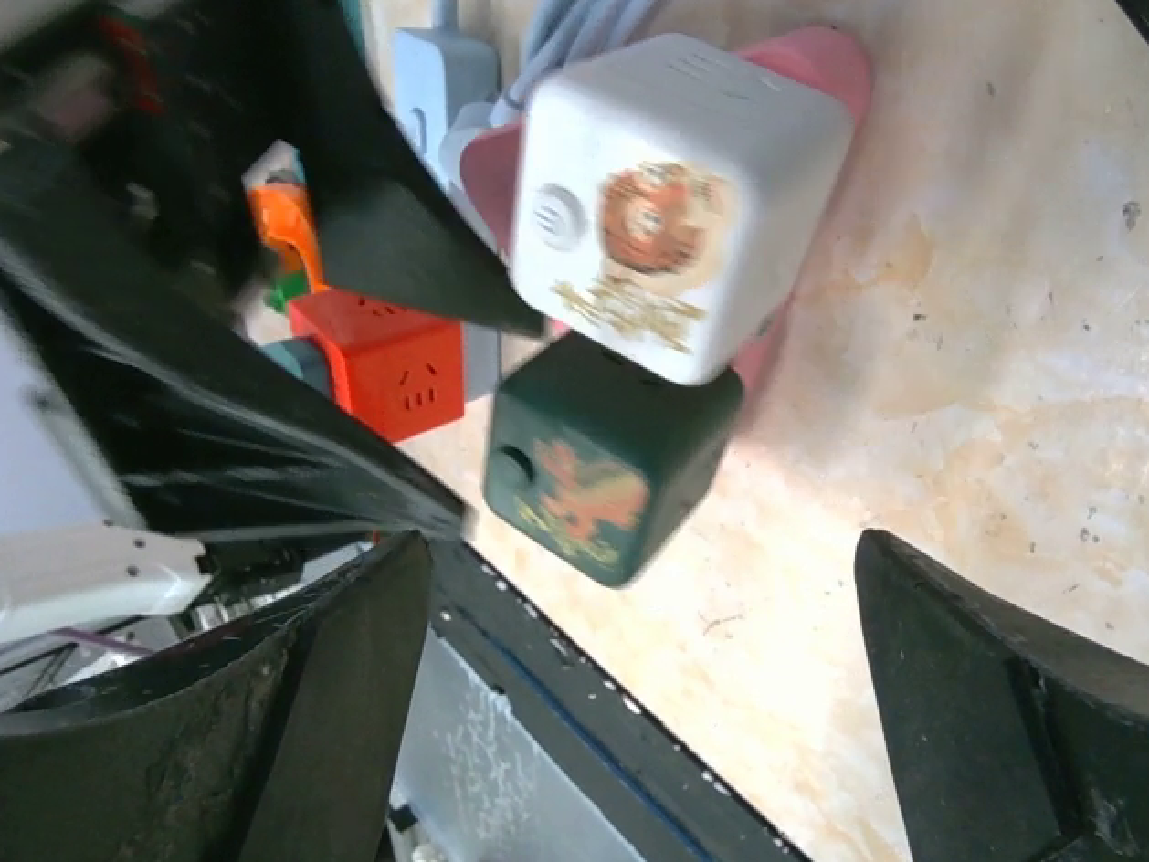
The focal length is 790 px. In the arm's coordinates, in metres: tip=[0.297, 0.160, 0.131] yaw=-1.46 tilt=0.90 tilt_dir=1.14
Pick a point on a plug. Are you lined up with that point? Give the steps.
Plug: pixel (441, 61)
Where the gripper would land if it went straight down: (956, 386)
Gap right in the image ≈ -0.214 m
Gap up in the image ≈ 0.081 m
Image right, in the arm's axes = (cos(yaw), sin(yaw)) = (cos(-1.46), sin(-1.46)) = (0.111, -0.994)
Image up, in the arm's axes = (-sin(yaw), cos(yaw)) = (0.994, 0.111)
Move = gap right · image right + gap up · image up = -0.214 · (0.111, -0.994) + 0.081 · (0.994, 0.111) = (0.057, 0.222) m
Goal = tip + move = (0.297, 0.160) + (0.057, 0.222) = (0.354, 0.382) m
Distance to move = √(0.057² + 0.222²) = 0.229 m
Lined up (within 0.02 m)? 0.229 ≥ 0.02, so no
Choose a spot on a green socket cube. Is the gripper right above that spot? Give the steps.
Green socket cube: pixel (609, 439)
Where the gripper would land if it went straight down: (956, 386)
Gap right in the image ≈ -0.051 m
Gap up in the image ≈ -0.007 m
Image right, in the arm's axes = (cos(yaw), sin(yaw)) = (cos(-1.46), sin(-1.46)) = (0.111, -0.994)
Image up, in the arm's axes = (-sin(yaw), cos(yaw)) = (0.994, 0.111)
Move = gap right · image right + gap up · image up = -0.051 · (0.111, -0.994) + (-0.007) · (0.994, 0.111) = (-0.013, 0.050) m
Goal = tip + move = (0.297, 0.160) + (-0.013, 0.050) = (0.284, 0.210) m
Distance to move = √((-0.013)² + 0.050²) = 0.052 m
Lined up (within 0.02 m)? 0.052 ≥ 0.02, so no
